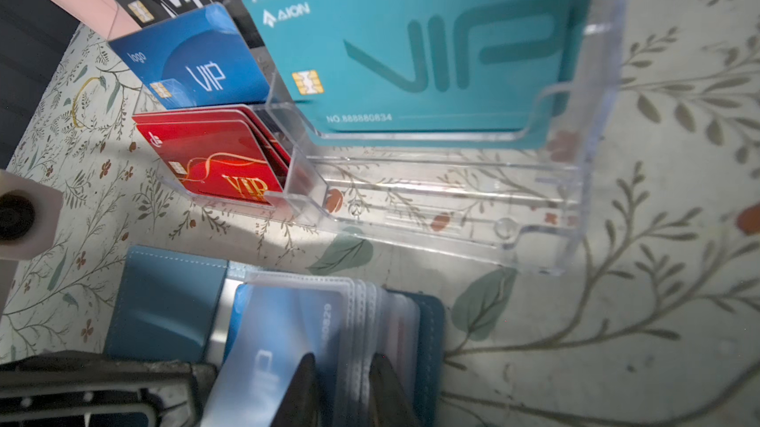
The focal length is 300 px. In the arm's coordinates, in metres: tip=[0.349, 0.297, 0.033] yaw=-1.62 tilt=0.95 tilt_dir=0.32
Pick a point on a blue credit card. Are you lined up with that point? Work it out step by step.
Blue credit card: at (287, 333)
Going straight down, the gripper lands at: (343, 372)
Gap right in the image ≈ -0.022 m
Gap up in the image ≈ 0.011 m
Image right, in the arm's axes = (cos(yaw), sin(yaw)) = (cos(-1.62), sin(-1.62)) = (-0.049, -0.999)
Image up, in the arm's axes = (-sin(yaw), cos(yaw)) = (0.999, -0.049)
Move = gap right × image right + gap up × image up = -0.022 × (-0.049, -0.999) + 0.011 × (0.999, -0.049) = (0.012, 0.021) m
New position = tip + move = (0.349, 0.297) + (0.012, 0.021) = (0.361, 0.318) m
Length of the move = √(0.012² + 0.021²) = 0.024 m
Lined up (within 0.02 m)? 0.024 ≥ 0.02, so no
